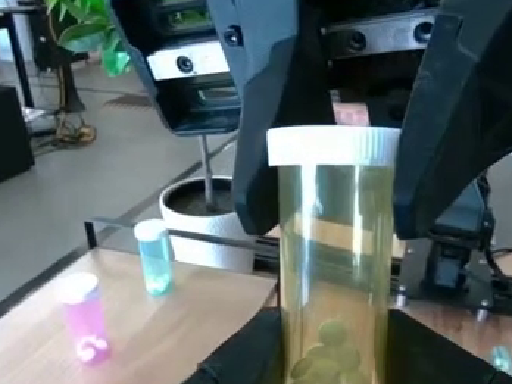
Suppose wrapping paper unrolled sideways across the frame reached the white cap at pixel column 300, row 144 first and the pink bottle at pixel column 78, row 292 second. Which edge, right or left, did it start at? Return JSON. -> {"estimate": "right"}
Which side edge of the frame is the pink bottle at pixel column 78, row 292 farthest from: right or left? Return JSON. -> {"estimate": "right"}
